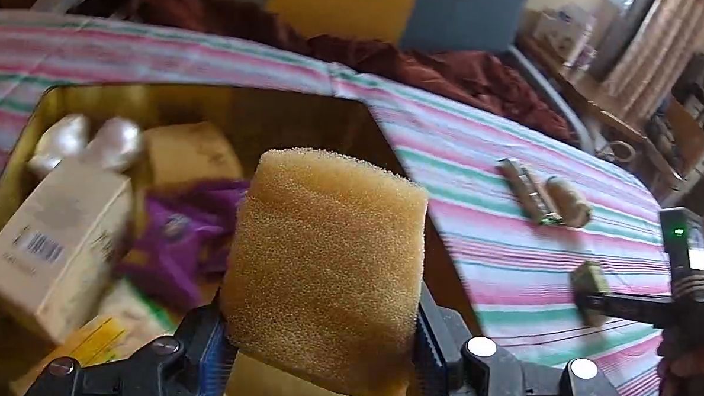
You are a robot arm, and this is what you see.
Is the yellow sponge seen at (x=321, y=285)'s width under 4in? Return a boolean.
true
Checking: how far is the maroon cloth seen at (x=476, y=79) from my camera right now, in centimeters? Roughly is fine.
The depth is 64cm.
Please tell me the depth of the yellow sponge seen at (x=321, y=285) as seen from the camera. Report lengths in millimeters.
Approximately 92mm.
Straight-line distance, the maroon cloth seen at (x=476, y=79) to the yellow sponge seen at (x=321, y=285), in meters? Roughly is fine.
Roughly 0.66m in a straight line.
